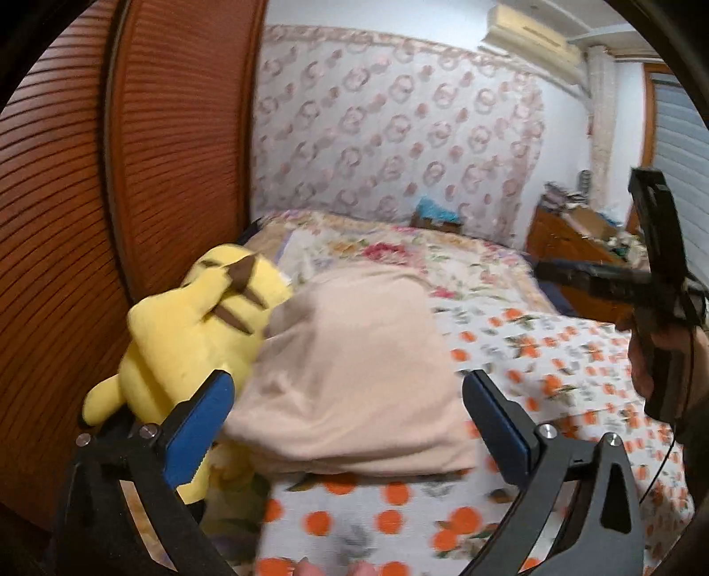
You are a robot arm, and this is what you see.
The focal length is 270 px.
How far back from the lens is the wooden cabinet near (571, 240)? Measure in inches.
55.4 in.

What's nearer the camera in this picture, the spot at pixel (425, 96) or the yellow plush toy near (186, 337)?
The yellow plush toy near (186, 337).

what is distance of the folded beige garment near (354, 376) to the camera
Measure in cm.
19.8 cm.

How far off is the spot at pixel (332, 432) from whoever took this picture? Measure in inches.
6.4 in.

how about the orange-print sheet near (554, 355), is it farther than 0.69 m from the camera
No.

